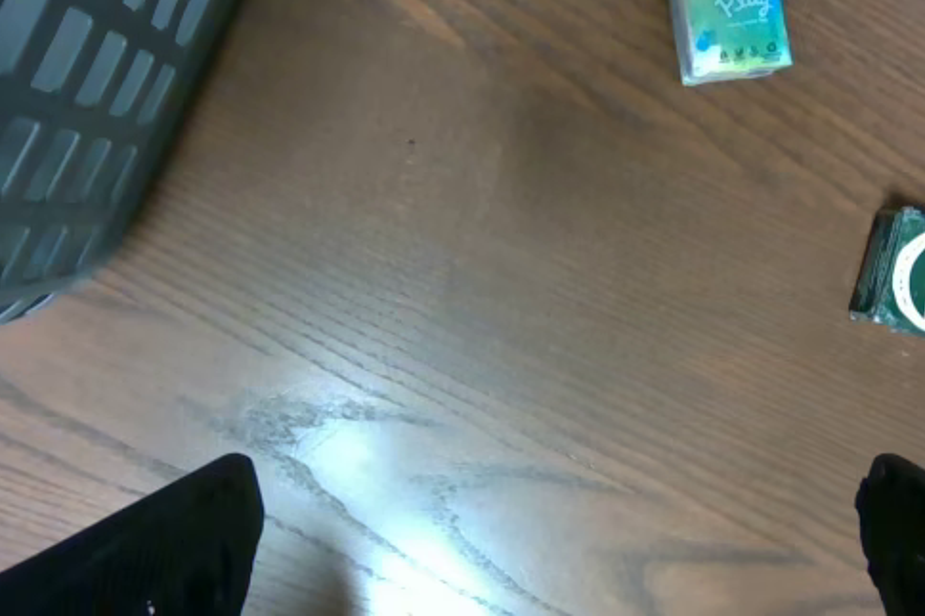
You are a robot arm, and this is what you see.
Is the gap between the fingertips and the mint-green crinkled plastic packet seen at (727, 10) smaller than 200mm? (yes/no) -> no
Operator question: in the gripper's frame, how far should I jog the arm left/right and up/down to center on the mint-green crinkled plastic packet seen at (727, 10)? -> 83mm to the right / 55mm up
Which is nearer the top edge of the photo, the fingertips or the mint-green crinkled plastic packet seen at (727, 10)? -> the mint-green crinkled plastic packet seen at (727, 10)
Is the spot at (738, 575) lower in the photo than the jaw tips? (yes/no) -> yes
